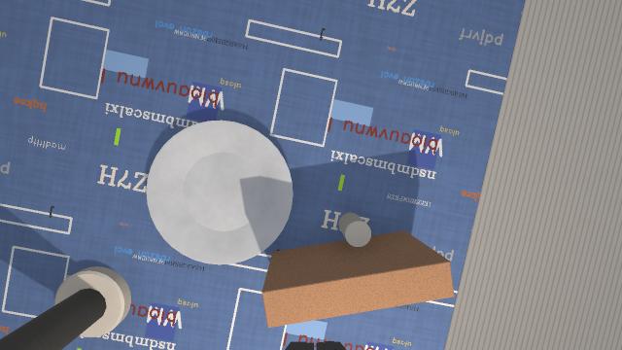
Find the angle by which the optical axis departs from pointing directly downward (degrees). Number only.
4
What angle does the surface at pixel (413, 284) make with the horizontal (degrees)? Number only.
0
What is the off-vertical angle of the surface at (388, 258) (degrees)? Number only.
0
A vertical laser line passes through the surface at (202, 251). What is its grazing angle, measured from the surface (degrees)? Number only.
66
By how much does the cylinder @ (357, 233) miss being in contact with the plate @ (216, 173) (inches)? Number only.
2.7
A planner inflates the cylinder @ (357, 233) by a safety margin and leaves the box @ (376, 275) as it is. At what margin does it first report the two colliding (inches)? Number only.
0.2
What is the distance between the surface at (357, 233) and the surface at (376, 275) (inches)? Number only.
3.1
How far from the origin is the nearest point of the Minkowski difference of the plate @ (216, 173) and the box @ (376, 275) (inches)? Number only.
0.5
